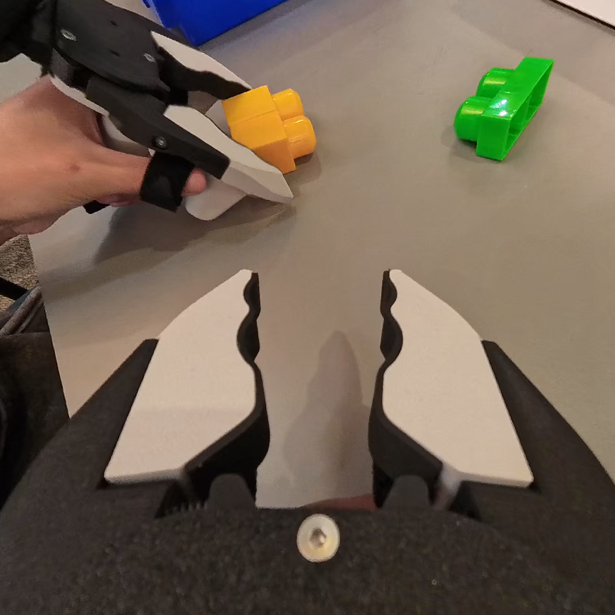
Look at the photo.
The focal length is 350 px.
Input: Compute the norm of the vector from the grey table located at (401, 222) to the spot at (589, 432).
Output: 0.153 m.
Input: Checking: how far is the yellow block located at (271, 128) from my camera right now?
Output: 0.242 m.
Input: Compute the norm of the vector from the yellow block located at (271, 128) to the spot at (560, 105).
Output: 0.211 m.
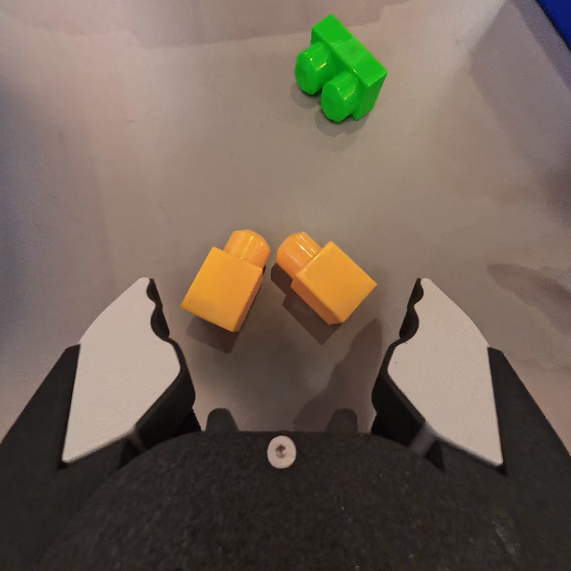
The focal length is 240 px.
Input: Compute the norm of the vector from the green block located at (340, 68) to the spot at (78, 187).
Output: 0.207 m.
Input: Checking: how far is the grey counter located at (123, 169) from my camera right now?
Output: 0.172 m.
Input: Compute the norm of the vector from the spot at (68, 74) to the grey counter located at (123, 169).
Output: 0.093 m.
